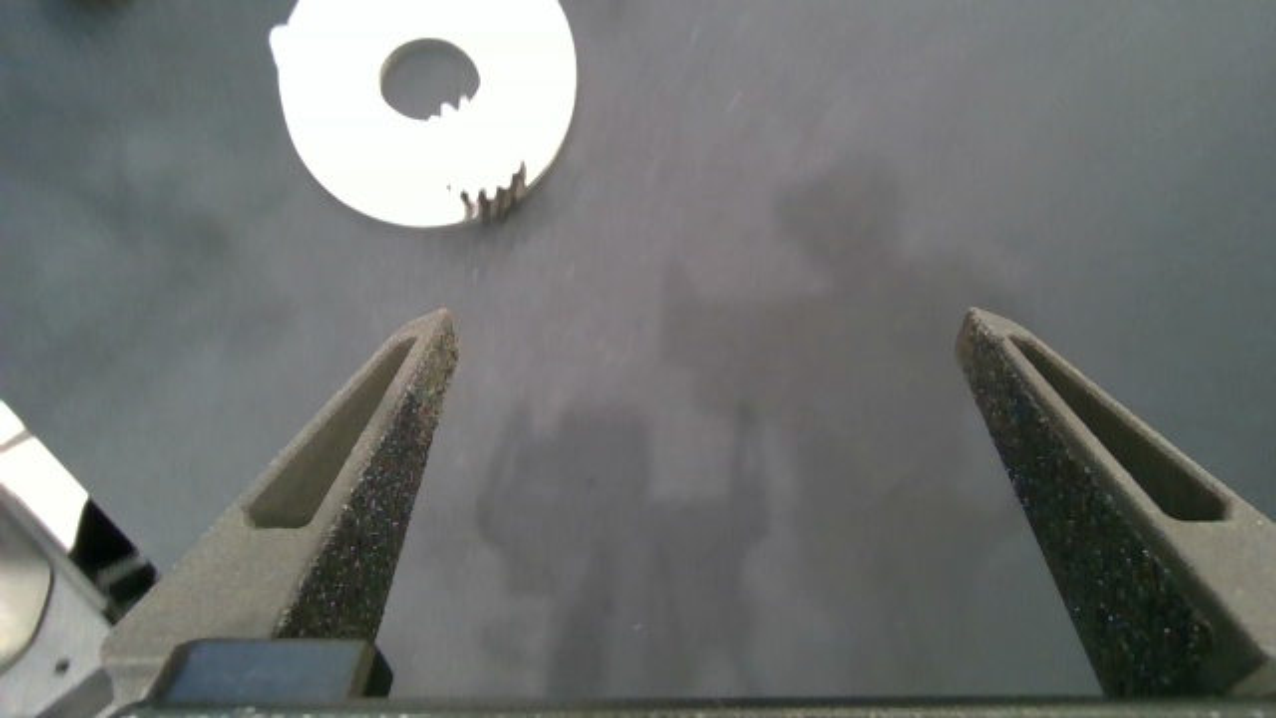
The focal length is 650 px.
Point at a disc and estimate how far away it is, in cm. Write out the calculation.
Location: (427, 80)
Edge pixels: (284, 113), (573, 113)
Apparent size = 573 − 284 = 289 px
Real size ≈ 13.7 cm
Depth = focal length × real size ÷ apparent size = 650 × 13.7 ÷ 289 = 30.8 cm
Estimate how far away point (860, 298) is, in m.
0.317
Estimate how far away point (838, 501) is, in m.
0.309
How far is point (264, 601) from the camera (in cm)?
6.8
